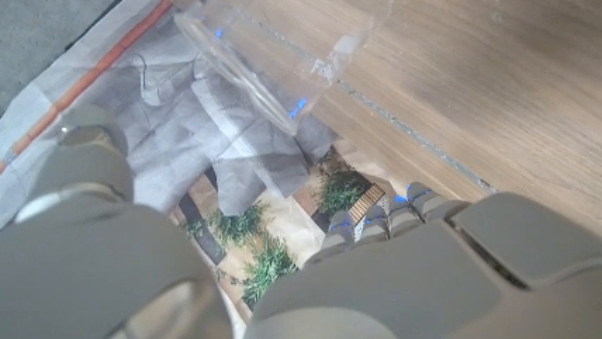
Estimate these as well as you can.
**In this picture, how far from the camera is the spot at (2, 101)?**
around 97.0 cm

**Give me the range from the camera to the spot at (504, 155).**
around 21.7 cm

**Tell me: the spot at (38, 92) or the spot at (595, 220), which is nearer the camera?**
the spot at (595, 220)

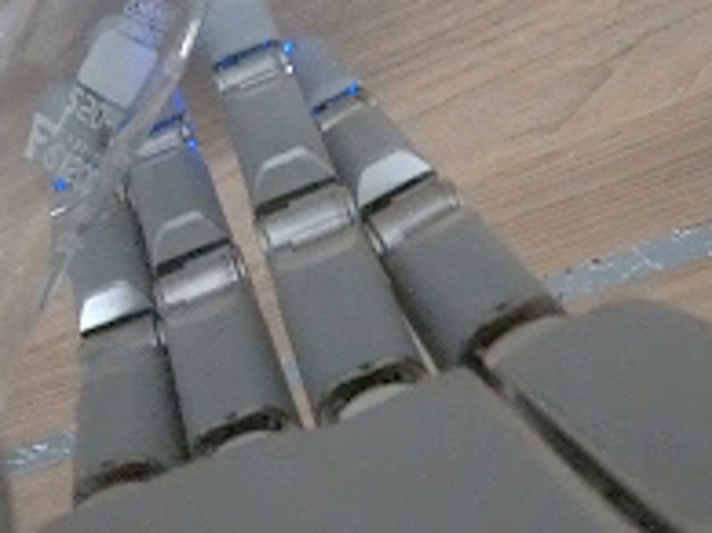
**In this picture, how far from the camera is the spot at (633, 20)?**
around 26.5 cm

**Give me the range from the camera to the spot at (513, 228).**
around 31.6 cm

**Tell me: the spot at (677, 220) or the spot at (688, 45), which is nearer the camera?**
the spot at (688, 45)

